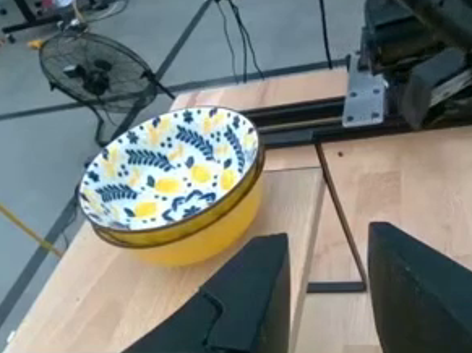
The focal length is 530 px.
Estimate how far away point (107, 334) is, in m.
0.324
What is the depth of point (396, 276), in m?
0.084
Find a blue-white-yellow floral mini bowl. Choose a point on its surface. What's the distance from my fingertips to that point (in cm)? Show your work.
Where the fingertips would meet: pixel (322, 241), depth ≈ 11.0 cm
Blue-white-yellow floral mini bowl: pixel (169, 191), depth ≈ 37.2 cm
Ahead = object depth - fingertip depth = 37.2 - 11.0 = 26.2 cm
Right of the fingertips ≈ -8.4 cm
Down from the fingertips ≈ 1.1 cm
Distance = √(ahead² + right² + down²) = √(26.2² + (-8.4)² + 1.1²) = 27.5 cm
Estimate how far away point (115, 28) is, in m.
3.697
